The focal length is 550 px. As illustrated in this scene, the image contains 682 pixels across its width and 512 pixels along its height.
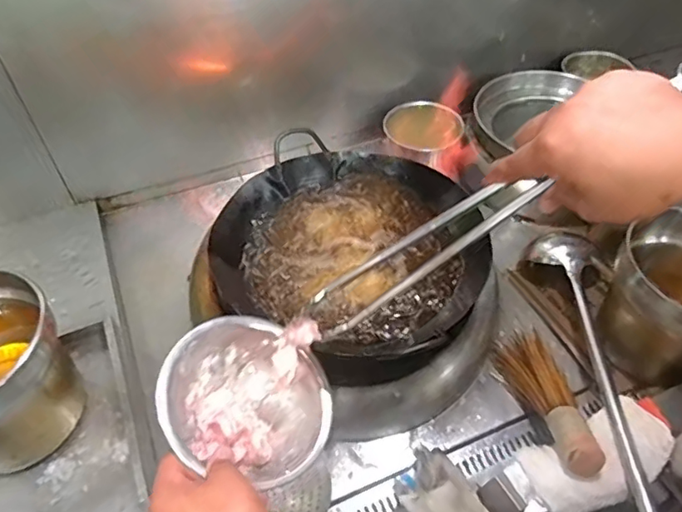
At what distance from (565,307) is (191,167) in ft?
2.74

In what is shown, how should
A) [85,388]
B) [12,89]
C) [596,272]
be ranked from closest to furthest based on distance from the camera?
[85,388], [12,89], [596,272]

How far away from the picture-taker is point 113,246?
1.17m

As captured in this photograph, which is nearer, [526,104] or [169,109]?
[169,109]

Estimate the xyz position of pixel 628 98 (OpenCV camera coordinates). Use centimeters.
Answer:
(19.2, -10.5, 36.6)

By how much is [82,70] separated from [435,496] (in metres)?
0.93

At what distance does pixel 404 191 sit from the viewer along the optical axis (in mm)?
1008

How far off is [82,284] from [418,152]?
73.3 cm

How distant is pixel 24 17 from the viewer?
91.6 cm

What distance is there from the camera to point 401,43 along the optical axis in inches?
48.26

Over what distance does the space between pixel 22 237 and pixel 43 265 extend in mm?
102

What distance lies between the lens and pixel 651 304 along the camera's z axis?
80.4 centimetres

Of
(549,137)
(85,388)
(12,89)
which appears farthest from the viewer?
(12,89)

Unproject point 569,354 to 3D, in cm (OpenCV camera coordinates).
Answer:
(40.3, 17.3, 96.6)

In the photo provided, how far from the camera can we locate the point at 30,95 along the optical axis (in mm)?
991

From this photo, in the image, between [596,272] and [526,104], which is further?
[526,104]

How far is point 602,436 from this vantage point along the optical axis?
0.81 metres

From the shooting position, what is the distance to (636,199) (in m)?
0.37

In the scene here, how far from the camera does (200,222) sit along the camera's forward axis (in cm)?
121.1

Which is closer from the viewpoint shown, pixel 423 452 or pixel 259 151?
pixel 423 452

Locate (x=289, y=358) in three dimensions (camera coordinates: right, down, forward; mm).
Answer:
(-53, 105, 568)

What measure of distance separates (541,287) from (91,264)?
86.1 cm

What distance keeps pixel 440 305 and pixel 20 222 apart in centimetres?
87.4
